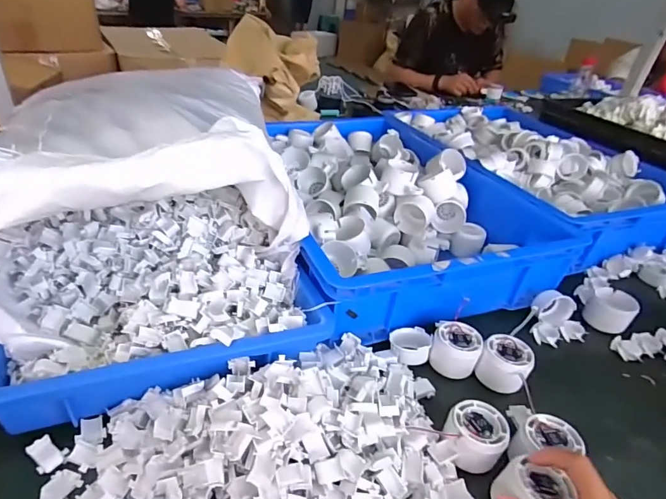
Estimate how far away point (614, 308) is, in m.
0.619
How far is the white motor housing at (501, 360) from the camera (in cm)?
53.1
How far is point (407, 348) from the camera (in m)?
0.543
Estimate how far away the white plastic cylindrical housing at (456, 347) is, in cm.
55.0
